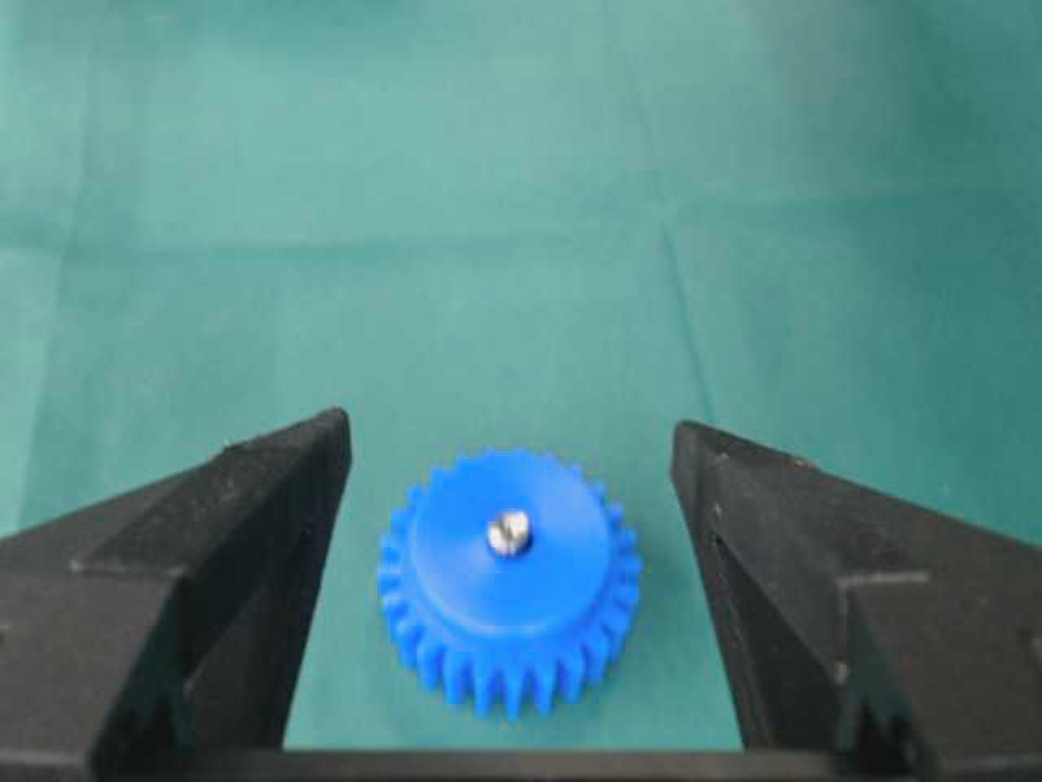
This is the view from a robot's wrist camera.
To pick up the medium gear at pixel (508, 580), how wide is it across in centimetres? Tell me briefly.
Looks like 7.9 cm.
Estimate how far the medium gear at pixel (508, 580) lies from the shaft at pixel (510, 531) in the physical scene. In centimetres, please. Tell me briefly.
Roughly 1.5 cm.
